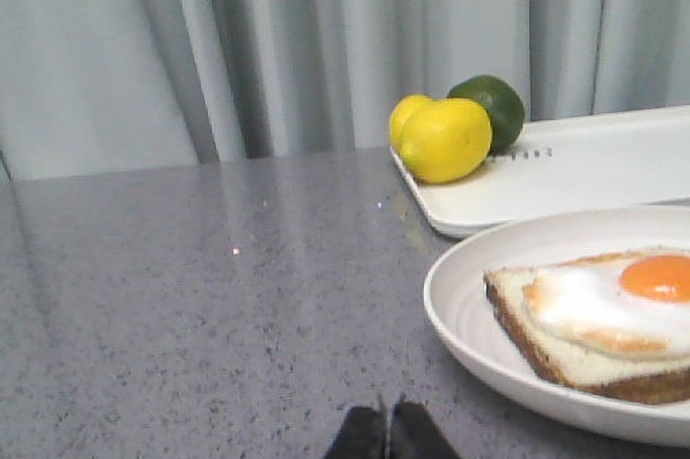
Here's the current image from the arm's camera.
in this photo, which way does the white tray near [687, 154] have to slide to end up at the lemon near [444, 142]: right or left?
(1) right
(2) left
2
which direction in depth does the bread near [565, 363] travel to get to the lemon: farther from the camera or closer to it?
(1) farther
(2) closer
1
depth check: moving the white tray near [687, 154] to the bread, does it go closer to the camera or farther from it?
(1) farther
(2) closer
2
Is the lemon narrow enough for the fingers, given they open to 170 millimetres?
(1) Yes
(2) No
1
Which direction, right or left, would a robot push the bread to get it to the white tray near [687, 154]?
(1) right
(2) left
1
Image-space vertical direction of the bread relative to the lemon: up or down?
(1) down
(2) up
1
Which way, up or down in the image, would the white tray near [687, 154] have to slide to end up at the bread?
(1) up
(2) down
2
